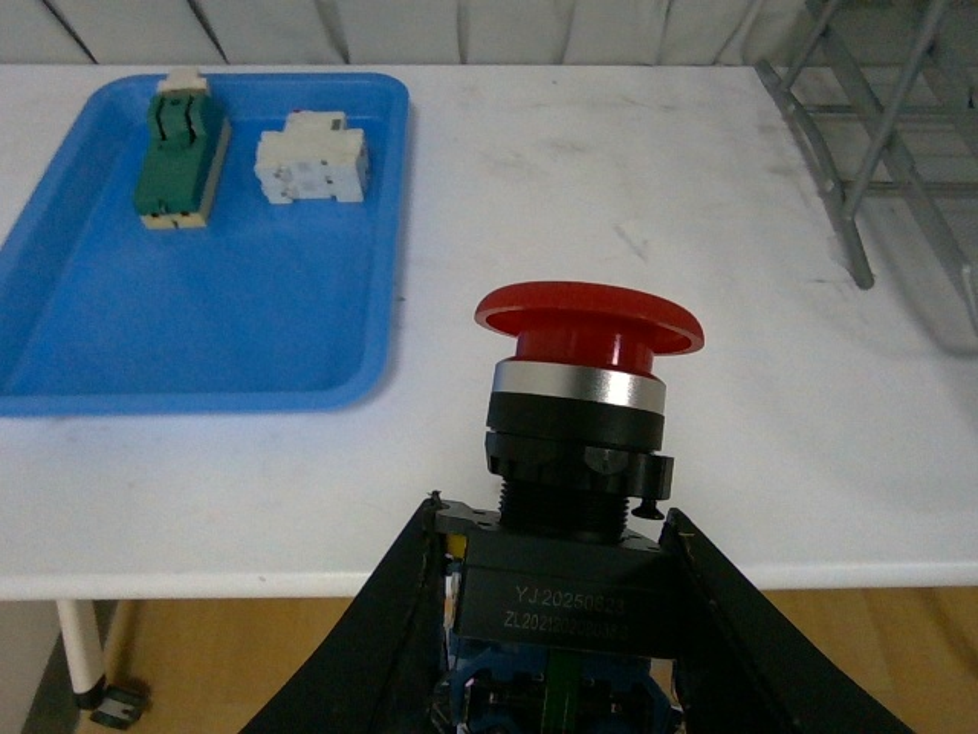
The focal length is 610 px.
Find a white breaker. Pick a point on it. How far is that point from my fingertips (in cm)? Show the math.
Where the fingertips would meet: at (542, 504), depth ≈ 10.2 cm
White breaker: at (314, 159), depth ≈ 45.4 cm
Forward = object depth - fingertip depth = 45.4 - 10.2 = 35.2 cm
Right of the fingertips ≈ -13.9 cm
Down from the fingertips ≈ -18.3 cm
Distance = √(forward² + right² + down²) = √(35.2² + (-13.9)² + (-18.3)²) = 42.0 cm
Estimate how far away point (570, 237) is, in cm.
45.7
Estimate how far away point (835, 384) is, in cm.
39.0
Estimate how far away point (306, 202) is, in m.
0.472
